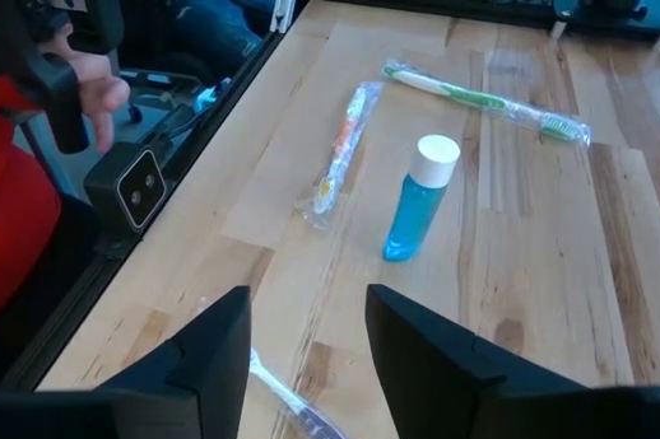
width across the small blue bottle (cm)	2.2
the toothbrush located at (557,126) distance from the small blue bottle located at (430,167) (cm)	22.6
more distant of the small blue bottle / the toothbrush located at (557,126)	toothbrush
